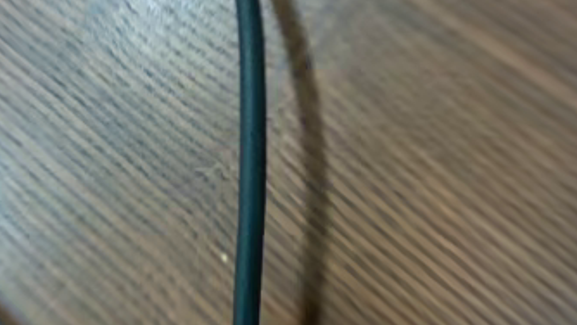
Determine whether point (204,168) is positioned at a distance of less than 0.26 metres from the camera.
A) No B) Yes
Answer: B)
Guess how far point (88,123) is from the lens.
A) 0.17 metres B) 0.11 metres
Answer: B)
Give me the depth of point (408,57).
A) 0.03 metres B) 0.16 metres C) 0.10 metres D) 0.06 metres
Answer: C)
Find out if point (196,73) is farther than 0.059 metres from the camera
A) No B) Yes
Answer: B)
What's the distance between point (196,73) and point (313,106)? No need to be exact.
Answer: 0.02 metres
